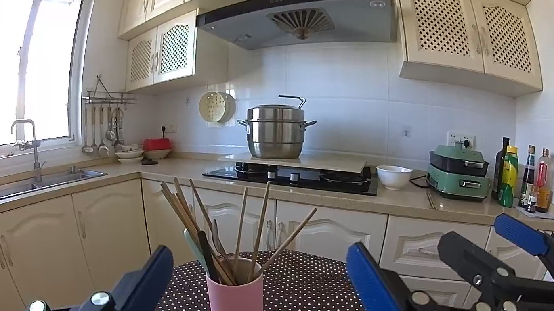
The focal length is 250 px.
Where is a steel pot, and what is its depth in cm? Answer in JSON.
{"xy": [275, 126], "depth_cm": 107.8}
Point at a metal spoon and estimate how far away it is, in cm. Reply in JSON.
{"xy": [103, 150], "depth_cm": 149.8}
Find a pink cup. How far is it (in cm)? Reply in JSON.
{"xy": [235, 306], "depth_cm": 30.2}
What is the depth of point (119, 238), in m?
1.152
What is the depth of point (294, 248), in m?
0.901
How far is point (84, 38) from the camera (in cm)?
121.5
